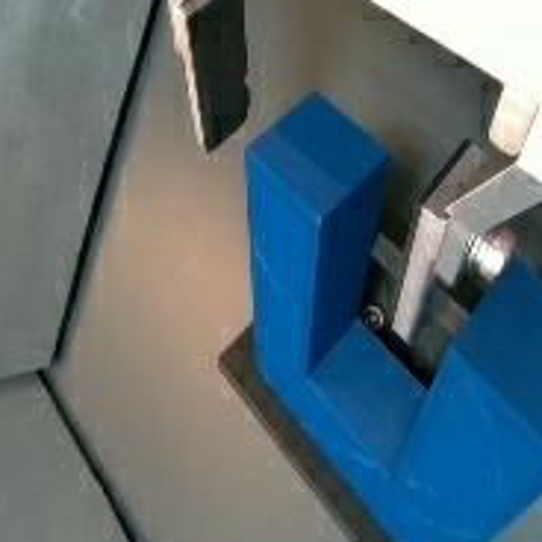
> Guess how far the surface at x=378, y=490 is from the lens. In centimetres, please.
Around 16.5 cm
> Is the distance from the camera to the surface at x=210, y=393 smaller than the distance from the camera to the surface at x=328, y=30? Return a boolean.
False
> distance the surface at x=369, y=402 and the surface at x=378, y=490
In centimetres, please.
Around 2.5 cm
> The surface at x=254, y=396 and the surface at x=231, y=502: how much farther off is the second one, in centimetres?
Around 5.6 cm
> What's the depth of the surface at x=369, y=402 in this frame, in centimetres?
Around 16.5 cm
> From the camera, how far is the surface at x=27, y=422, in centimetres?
Around 34.9 cm
